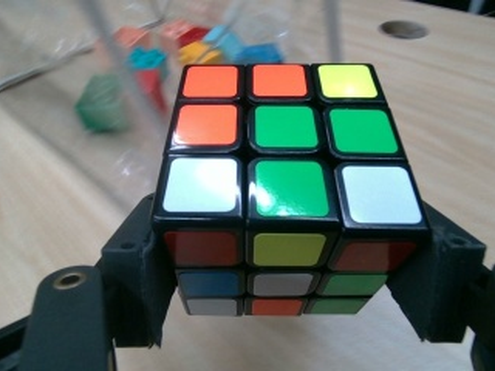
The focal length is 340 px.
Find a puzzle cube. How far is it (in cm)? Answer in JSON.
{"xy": [291, 223], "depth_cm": 6.9}
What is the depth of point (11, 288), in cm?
16.9
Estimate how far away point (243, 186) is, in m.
0.074
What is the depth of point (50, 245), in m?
0.187
